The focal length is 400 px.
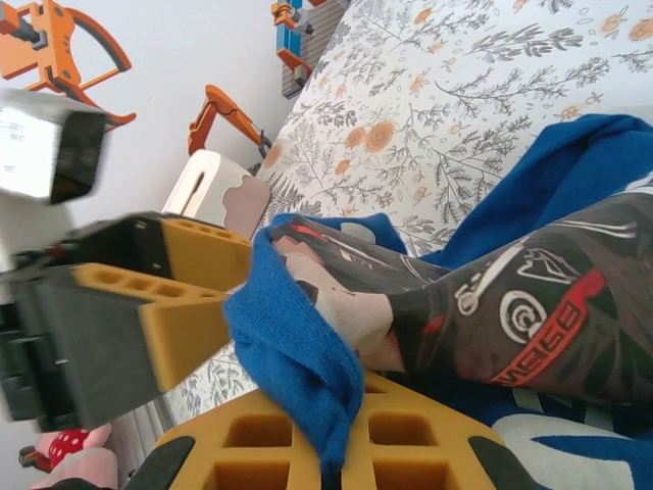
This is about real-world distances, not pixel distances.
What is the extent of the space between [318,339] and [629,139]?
244mm

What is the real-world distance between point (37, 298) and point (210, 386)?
1.267ft

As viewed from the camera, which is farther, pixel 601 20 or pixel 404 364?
pixel 601 20

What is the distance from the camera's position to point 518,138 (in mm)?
318

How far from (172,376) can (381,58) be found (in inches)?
18.44

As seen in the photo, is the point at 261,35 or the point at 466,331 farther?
the point at 261,35

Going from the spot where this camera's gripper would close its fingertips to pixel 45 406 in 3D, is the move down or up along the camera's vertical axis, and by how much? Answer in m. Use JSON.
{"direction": "down", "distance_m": 0.028}

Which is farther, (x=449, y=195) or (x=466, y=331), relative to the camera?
(x=449, y=195)

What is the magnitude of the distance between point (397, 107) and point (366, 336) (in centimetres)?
40.1

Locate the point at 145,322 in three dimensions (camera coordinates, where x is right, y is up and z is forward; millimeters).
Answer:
(-64, -27, 140)

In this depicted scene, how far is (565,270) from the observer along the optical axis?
0.332 feet

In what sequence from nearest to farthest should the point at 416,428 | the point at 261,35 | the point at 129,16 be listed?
the point at 416,428
the point at 129,16
the point at 261,35

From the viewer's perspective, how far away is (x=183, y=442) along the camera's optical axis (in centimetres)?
6.2

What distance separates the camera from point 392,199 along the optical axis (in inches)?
15.47

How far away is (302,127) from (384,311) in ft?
1.730

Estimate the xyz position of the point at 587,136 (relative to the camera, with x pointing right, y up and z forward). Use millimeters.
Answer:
(158, 65, 242)

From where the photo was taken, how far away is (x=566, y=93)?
0.303 meters

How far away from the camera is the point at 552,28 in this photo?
334 millimetres

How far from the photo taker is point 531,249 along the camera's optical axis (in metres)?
0.105

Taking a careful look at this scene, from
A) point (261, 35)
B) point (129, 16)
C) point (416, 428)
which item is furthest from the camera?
point (261, 35)

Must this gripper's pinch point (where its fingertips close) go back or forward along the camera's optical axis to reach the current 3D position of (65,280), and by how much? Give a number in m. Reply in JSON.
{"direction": "forward", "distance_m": 0.050}

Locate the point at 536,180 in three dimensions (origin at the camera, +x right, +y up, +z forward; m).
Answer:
(0.135, 0.041, 0.258)

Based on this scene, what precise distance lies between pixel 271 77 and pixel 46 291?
2.006ft

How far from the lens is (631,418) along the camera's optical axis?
0.355ft

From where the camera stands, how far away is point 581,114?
0.946ft

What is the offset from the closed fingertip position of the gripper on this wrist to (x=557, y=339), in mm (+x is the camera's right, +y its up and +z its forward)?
(54, 12, 1)

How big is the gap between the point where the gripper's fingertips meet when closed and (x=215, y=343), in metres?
0.078
